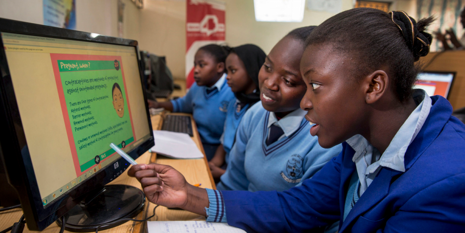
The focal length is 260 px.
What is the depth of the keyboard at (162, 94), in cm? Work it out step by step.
Endpoints: (151, 91), (171, 91)
Real size ≈ 20.1 cm
Size in the image = 171 − 151 = 20 px
Distance from the camera = focal length × real size ÷ size in the image = 260 × 20.1 ÷ 20 = 261.3 cm
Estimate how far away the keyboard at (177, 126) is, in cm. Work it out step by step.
Endpoints: (162, 125), (192, 132)
Real size ≈ 20.1 cm
Size in the image = √((192 − 162)² + (132 − 125)²) = 31 px
Distance from the camera = focal length × real size ÷ size in the image = 260 × 20.1 ÷ 31 = 168.6 cm
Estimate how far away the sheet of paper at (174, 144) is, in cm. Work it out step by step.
Endpoints: (150, 148), (204, 156)
Real size ≈ 25.0 cm
Size in the image = √((204 − 150)² + (156 − 148)²) = 55 px
Distance from the camera = focal length × real size ÷ size in the image = 260 × 25.0 ÷ 55 = 118.2 cm
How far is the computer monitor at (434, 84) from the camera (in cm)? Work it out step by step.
Endpoints: (414, 84), (452, 84)
Real size ≈ 29.5 cm
Size in the image = 452 − 414 = 38 px
Distance from the camera = focal length × real size ÷ size in the image = 260 × 29.5 ÷ 38 = 201.8 cm
